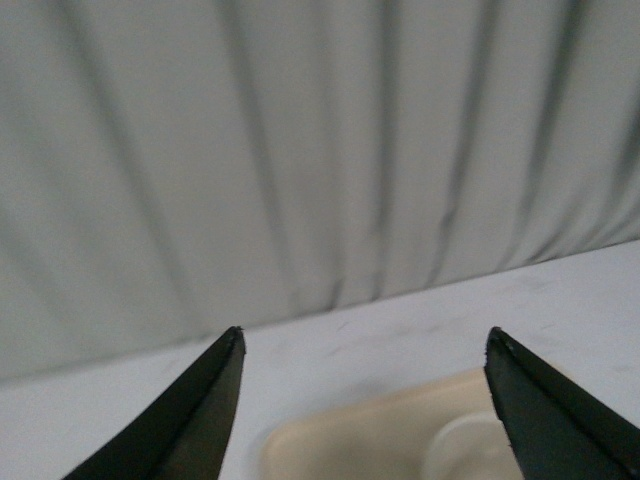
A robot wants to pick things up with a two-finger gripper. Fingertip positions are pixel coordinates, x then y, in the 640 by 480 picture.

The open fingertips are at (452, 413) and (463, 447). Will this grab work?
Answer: Yes

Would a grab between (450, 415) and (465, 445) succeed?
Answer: Yes

